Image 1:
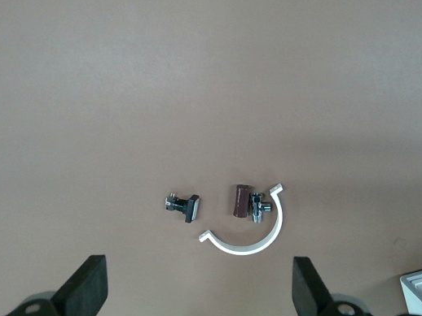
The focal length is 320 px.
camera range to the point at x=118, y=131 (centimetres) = 63
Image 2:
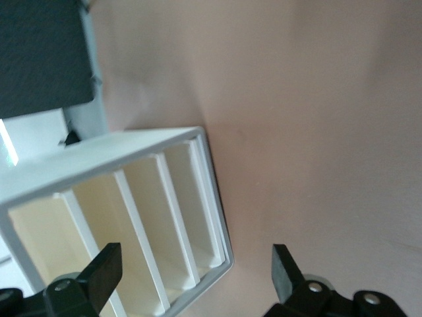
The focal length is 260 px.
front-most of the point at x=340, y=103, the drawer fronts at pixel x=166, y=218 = point at x=340, y=103
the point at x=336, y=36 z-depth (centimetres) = 24
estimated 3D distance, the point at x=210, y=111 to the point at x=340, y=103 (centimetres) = 20
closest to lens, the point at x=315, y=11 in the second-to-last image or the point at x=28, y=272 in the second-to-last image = point at x=315, y=11 in the second-to-last image
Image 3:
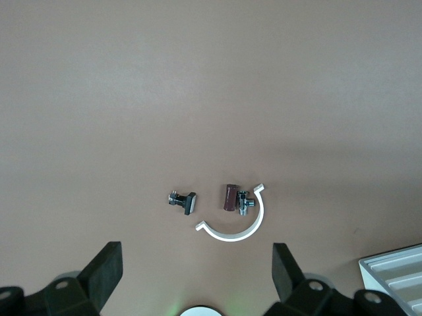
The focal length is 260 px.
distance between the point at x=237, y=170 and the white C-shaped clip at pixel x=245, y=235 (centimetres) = 16
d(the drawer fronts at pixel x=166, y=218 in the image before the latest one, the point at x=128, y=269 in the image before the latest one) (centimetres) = 10
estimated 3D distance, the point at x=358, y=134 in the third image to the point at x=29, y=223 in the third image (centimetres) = 86
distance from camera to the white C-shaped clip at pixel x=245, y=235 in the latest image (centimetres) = 64
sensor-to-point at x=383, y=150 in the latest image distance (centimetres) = 60
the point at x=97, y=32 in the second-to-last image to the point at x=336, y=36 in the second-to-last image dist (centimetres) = 55
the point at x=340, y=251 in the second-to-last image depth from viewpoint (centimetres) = 32
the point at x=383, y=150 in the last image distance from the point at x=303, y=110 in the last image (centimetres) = 22
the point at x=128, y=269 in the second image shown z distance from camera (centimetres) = 40
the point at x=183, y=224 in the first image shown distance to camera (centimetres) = 66
